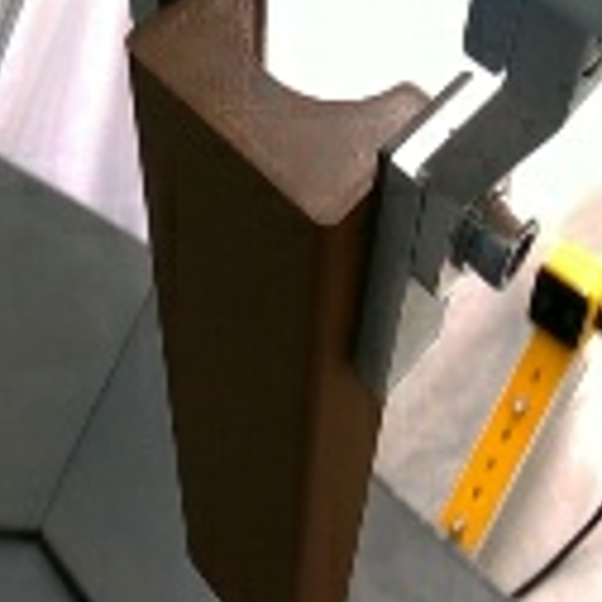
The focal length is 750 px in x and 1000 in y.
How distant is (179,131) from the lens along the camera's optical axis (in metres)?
0.13

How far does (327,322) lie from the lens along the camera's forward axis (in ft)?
0.39

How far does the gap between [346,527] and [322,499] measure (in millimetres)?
24

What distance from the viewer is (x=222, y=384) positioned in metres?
0.15

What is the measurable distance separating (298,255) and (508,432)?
1.602ft

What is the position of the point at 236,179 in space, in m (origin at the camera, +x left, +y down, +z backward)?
(0.010, -0.014, -0.120)

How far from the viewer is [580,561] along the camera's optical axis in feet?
1.86

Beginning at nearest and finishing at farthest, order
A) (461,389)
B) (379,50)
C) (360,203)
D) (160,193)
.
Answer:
(360,203)
(160,193)
(461,389)
(379,50)

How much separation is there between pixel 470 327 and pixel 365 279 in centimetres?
51.6

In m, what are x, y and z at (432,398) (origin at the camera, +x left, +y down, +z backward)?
(-0.108, 0.062, -0.630)

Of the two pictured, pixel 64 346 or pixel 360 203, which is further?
pixel 64 346

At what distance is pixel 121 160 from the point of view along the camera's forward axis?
846 millimetres

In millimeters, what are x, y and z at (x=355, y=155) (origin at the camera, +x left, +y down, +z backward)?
(-8, -16, -116)

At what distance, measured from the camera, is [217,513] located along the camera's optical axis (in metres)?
0.19

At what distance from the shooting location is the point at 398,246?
0.11 metres

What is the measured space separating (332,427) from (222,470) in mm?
41

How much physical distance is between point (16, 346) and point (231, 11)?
0.43 m

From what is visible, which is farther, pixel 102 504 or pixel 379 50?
pixel 379 50

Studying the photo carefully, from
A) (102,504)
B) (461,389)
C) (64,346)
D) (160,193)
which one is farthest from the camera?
(461,389)

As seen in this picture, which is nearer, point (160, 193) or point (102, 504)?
point (160, 193)

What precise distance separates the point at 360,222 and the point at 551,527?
52.6cm

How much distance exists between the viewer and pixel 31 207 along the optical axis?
55.2cm

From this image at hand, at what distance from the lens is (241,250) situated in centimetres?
12.6
